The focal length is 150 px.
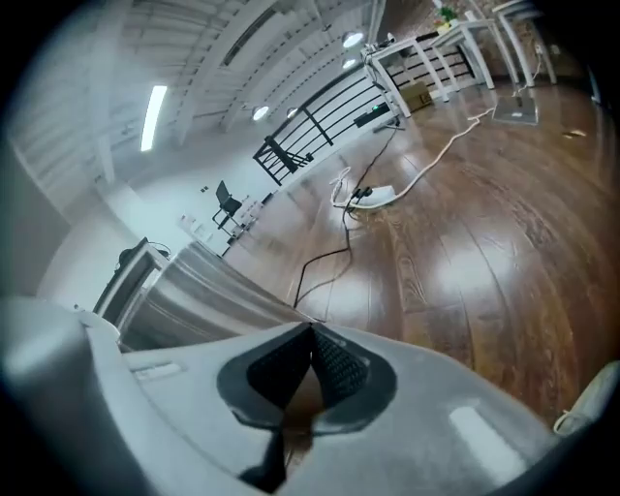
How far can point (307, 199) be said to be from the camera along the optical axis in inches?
43.01

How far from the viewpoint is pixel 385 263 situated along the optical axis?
1.004 ft

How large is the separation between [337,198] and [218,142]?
4848mm

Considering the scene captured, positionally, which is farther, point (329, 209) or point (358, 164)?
point (358, 164)

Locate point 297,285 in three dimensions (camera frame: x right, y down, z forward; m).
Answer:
(-0.046, 0.116, 0.458)

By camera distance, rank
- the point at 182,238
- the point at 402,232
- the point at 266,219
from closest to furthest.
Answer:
the point at 402,232 < the point at 266,219 < the point at 182,238

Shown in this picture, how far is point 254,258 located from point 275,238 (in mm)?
218

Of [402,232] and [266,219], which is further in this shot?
[266,219]

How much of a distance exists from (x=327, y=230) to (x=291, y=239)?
25.2 cm

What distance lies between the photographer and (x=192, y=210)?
257.5 centimetres

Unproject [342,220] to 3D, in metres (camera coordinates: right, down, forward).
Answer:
(0.116, -0.111, 0.546)

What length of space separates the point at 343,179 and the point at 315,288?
0.75m

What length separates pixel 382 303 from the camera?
254 millimetres

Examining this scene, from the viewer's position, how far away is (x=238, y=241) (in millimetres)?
2270

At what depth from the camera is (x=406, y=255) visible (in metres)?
0.28

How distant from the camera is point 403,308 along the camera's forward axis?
0.22 metres

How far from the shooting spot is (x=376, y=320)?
24.0 centimetres

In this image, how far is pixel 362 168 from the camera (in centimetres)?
79.7

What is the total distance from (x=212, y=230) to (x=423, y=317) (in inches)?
143.29

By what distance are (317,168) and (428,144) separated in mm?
1860

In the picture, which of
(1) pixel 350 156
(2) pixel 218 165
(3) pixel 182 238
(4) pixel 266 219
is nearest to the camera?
(1) pixel 350 156

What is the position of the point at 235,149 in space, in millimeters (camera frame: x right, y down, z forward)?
(-2410, -3157, 3774)

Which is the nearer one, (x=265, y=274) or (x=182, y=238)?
(x=265, y=274)
